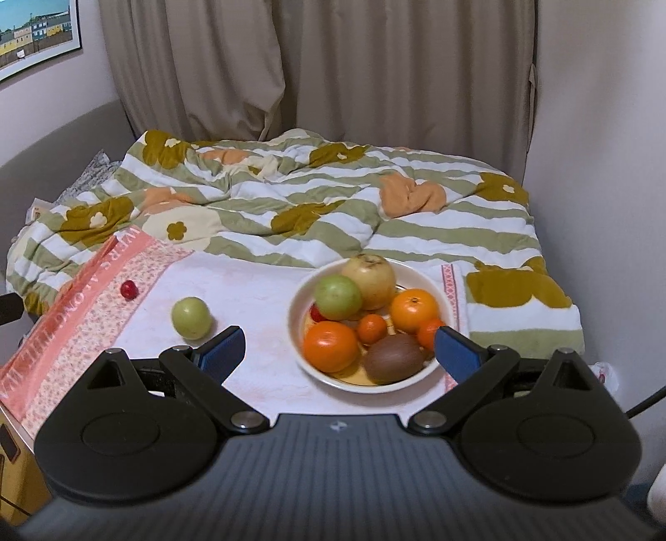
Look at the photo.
(1) i need the depth for the spot at column 297, row 302
[A] 38 centimetres
[B] 82 centimetres
Solution: A
(2) Which is closest to the camera between the spot at column 528, row 66 and the spot at column 529, row 128?
[A] the spot at column 528, row 66
[B] the spot at column 529, row 128
Solution: A
(3) If you measured straight from the spot at column 289, row 142 to the spot at column 249, row 376 with a ruler, what would you get?
[A] 184 centimetres
[B] 114 centimetres
Solution: B
(4) Nearer to camera: the spot at column 249, row 376, or the spot at column 289, row 142?
[A] the spot at column 249, row 376
[B] the spot at column 289, row 142
Solution: A
(5) How far does the camera sit from the spot at column 321, row 127?
[A] 239 centimetres
[B] 142 centimetres
Solution: B
(6) What's the depth to the spot at column 246, row 144?
[A] 25 centimetres
[B] 44 centimetres
[C] 138 centimetres
[D] 78 centimetres
Solution: C
(7) For the log: distance between the spot at column 321, row 127 and the spot at column 297, row 302?
[A] 186 centimetres
[B] 124 centimetres
[C] 55 centimetres
[D] 83 centimetres
Solution: B
(8) How far apart are the spot at column 246, row 144 and the spot at column 528, row 66 in real space, point to point?
[A] 256 centimetres
[B] 132 centimetres
Solution: B
